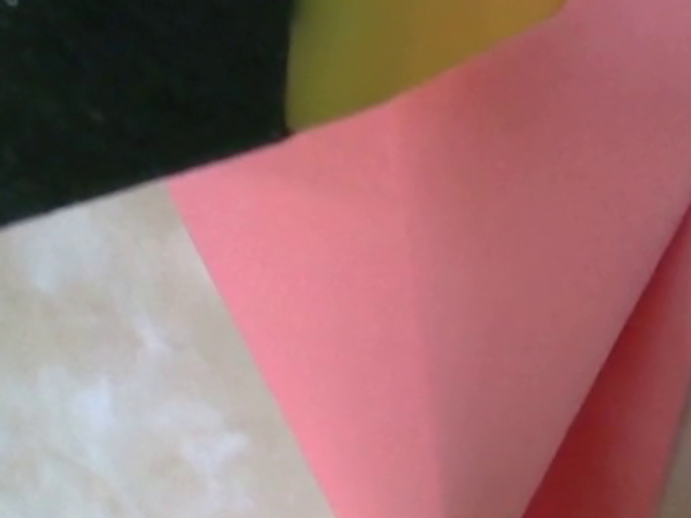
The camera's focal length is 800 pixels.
point (521, 230) depth estimate: 8.7cm
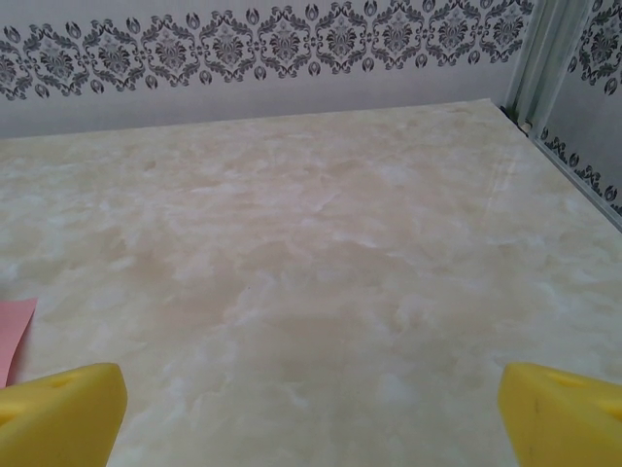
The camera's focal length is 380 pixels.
point (160, 68) depth estimate: 39.7cm
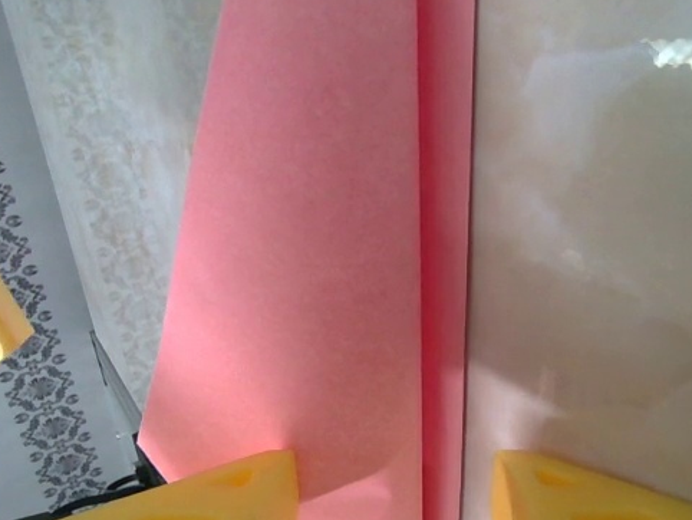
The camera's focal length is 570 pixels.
point (76, 395) depth estimate: 70.5cm
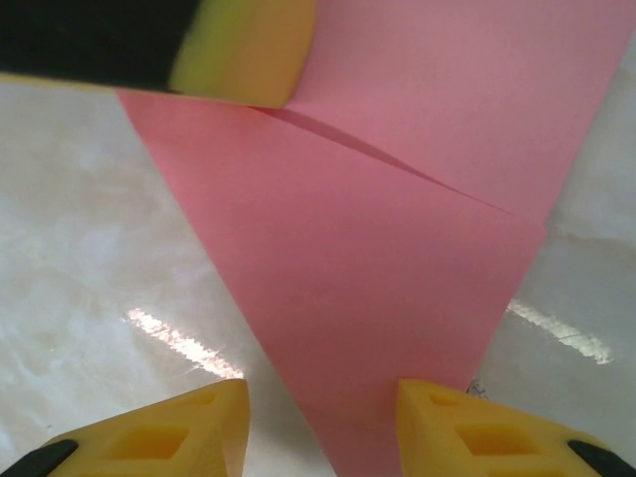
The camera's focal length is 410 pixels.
point (630, 126) depth estimate: 9.1cm
